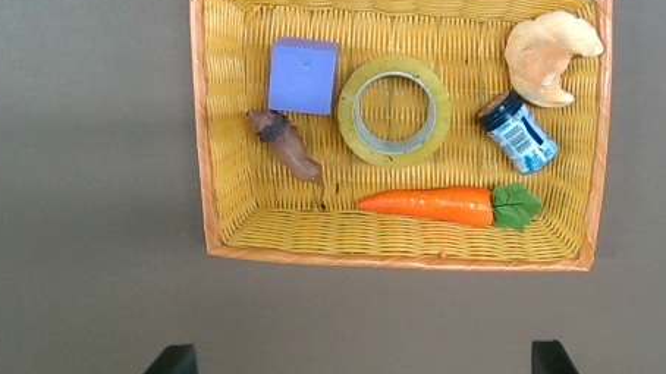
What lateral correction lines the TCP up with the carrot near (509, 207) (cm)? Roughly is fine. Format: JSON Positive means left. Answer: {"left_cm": -12}
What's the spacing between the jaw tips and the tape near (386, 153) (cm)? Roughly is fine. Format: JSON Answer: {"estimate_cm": 40}
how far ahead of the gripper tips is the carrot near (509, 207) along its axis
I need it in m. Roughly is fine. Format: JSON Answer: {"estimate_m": 0.41}
